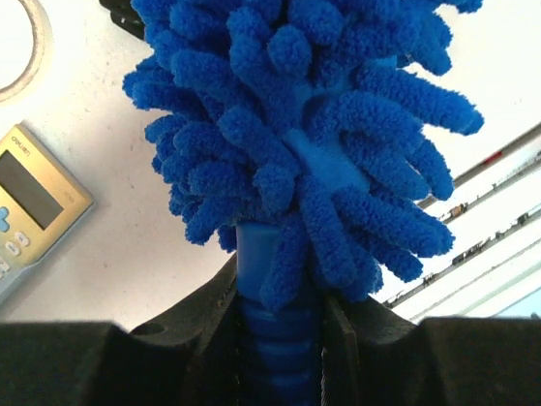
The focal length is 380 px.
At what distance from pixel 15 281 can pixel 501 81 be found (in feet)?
1.21

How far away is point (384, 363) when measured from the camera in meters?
0.05

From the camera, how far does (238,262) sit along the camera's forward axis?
4.22 inches

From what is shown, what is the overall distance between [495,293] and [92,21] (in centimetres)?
34.4

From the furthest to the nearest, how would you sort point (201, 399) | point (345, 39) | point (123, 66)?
point (123, 66), point (345, 39), point (201, 399)

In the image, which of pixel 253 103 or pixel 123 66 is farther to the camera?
pixel 123 66

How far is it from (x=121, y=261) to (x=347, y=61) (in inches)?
9.74

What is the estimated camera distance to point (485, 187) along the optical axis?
0.837ft

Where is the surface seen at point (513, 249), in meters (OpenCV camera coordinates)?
(0.167, 0.032, 0.253)

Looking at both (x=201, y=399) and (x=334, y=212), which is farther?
(x=334, y=212)

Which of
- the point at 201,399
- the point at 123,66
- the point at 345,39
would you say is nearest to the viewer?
the point at 201,399

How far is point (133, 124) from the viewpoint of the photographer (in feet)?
0.92

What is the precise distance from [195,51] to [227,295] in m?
0.06

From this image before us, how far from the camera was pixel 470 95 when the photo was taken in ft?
0.83

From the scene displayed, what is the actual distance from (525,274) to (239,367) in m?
0.24

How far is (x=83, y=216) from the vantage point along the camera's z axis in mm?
283

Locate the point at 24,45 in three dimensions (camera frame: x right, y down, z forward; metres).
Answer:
(-0.179, -0.115, 0.284)

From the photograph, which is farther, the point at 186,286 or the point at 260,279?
the point at 186,286

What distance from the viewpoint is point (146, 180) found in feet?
0.92

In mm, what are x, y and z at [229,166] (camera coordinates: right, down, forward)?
(-10, -9, 97)

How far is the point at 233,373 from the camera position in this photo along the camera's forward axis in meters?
0.10

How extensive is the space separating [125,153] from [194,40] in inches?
8.11

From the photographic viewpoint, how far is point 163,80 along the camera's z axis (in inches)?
4.13
